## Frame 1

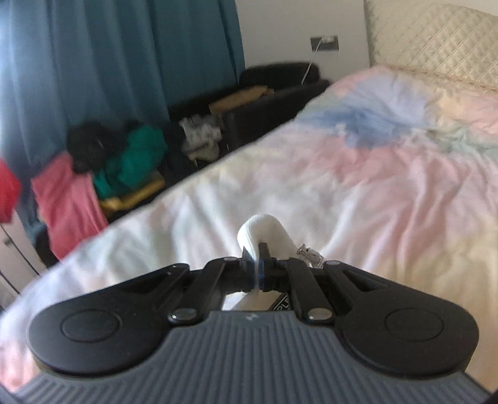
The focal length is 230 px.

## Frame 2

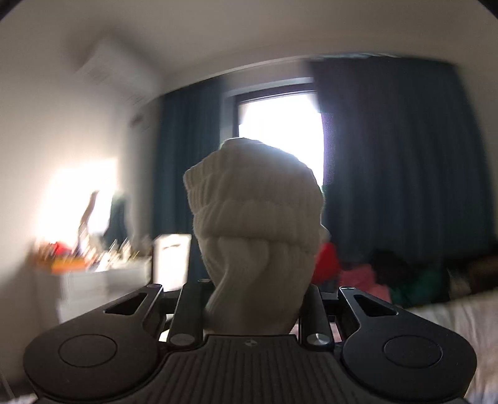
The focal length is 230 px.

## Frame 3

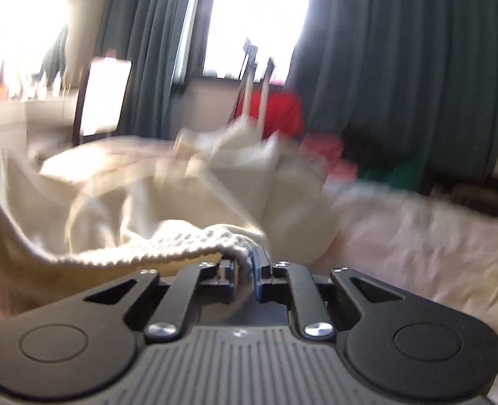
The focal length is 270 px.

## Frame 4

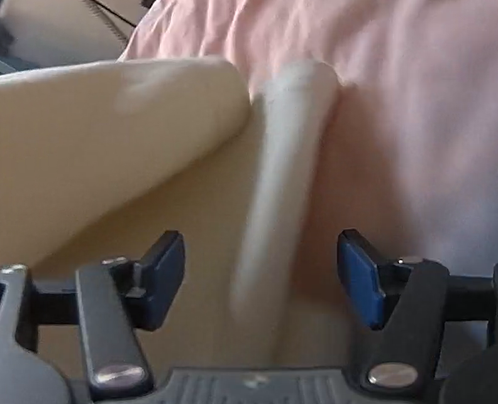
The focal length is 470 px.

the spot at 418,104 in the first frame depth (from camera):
48 cm
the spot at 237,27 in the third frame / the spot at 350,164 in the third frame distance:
126 cm
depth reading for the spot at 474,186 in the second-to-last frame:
148 cm
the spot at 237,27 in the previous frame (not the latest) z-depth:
166 cm
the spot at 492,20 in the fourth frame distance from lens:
15 cm
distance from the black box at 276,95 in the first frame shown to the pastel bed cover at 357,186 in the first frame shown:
70 cm
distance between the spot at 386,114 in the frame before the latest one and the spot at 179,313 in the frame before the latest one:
180 cm
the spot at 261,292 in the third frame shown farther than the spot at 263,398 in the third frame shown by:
6 cm
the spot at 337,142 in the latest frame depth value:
21 cm
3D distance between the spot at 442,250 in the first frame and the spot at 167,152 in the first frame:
89 cm
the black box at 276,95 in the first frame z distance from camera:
90 cm
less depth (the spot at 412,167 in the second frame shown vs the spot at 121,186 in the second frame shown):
the spot at 412,167 in the second frame shown
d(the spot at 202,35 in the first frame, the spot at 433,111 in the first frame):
146 cm
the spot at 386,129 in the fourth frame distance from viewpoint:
19 cm
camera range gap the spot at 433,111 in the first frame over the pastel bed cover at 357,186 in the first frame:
13 cm
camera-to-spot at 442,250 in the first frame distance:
20 cm
